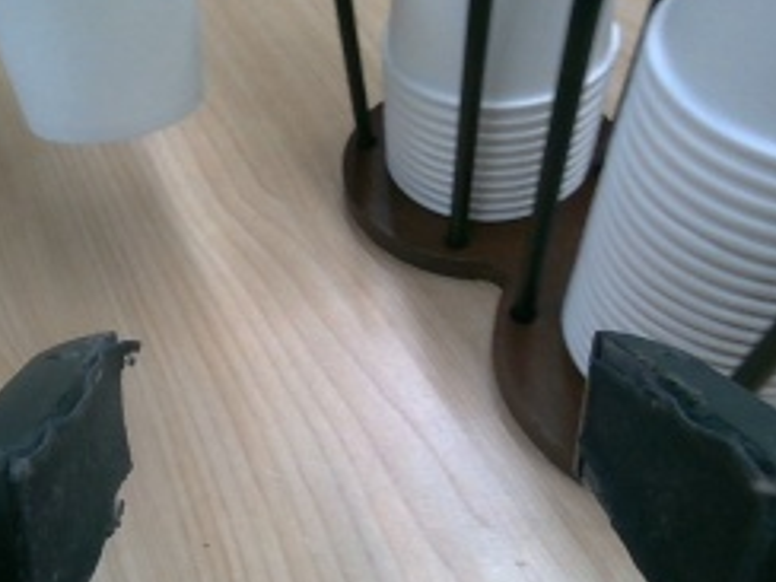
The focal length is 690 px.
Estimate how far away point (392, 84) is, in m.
0.230
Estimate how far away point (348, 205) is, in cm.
27.0
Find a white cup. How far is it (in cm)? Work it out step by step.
Position in the image: (93, 17)
Edges: (1, 50), (198, 50)
Apparent size = 198 - 1 = 197 px
Physical size ≈ 5.4 cm
Distance from the camera = focal length × physical size / apparent size = 690 × 5.4 / 197 = 18.9 cm
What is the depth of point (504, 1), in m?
0.185
